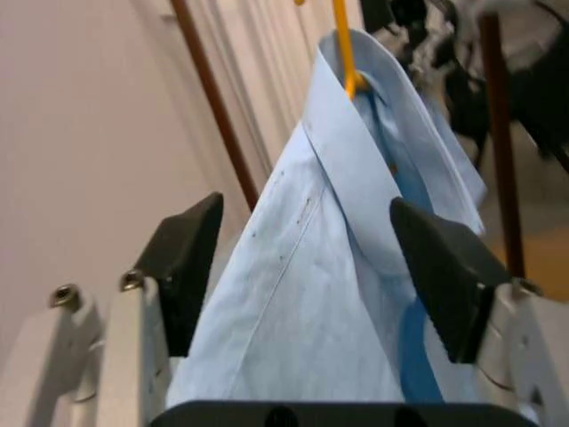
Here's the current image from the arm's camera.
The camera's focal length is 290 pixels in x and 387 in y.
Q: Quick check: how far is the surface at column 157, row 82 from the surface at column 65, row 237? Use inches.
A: 17.9
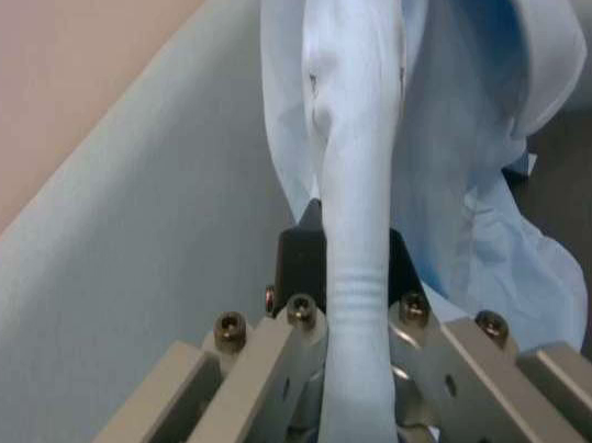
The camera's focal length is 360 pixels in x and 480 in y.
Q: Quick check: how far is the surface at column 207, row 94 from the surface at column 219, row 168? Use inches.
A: 3.4
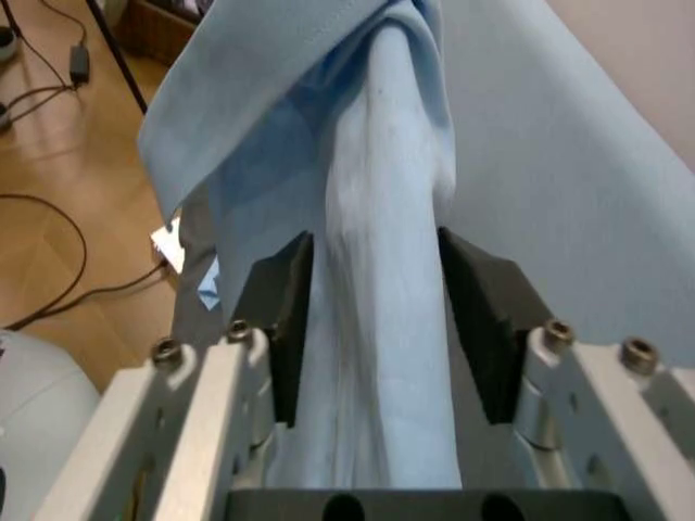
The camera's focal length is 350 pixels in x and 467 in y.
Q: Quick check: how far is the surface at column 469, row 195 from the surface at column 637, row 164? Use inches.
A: 13.7
